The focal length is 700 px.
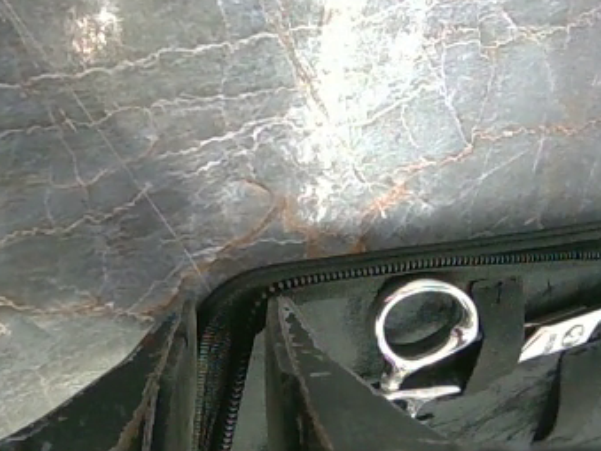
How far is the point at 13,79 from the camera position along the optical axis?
0.111 metres

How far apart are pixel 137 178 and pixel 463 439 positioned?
141 mm

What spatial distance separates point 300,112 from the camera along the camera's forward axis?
0.472ft

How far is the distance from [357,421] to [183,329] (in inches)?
1.85

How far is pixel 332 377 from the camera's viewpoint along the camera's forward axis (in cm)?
10.0

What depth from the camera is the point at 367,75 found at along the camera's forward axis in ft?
0.489

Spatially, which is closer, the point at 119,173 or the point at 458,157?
the point at 119,173

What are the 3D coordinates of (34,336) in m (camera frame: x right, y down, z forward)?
(-0.053, 0.022, 0.133)

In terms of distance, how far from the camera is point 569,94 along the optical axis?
0.185m

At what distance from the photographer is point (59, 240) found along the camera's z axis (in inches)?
5.01

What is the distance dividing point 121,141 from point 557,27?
0.110m

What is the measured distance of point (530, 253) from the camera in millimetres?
191

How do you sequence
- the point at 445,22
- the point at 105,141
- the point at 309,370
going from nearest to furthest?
the point at 309,370 → the point at 105,141 → the point at 445,22

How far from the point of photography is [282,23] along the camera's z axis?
133 millimetres

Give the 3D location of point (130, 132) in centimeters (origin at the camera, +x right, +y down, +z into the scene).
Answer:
(-3.2, -1.7, 12.6)

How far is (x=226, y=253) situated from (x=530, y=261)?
8.7cm

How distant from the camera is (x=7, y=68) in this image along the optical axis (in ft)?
0.362

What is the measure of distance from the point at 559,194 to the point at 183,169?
115 millimetres

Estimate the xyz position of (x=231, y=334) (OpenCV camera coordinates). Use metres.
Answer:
(-0.016, 0.024, 0.155)

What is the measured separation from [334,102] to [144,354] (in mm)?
69

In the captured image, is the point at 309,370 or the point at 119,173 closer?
the point at 309,370

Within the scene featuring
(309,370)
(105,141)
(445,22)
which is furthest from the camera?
(445,22)

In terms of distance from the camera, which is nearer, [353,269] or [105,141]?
[105,141]
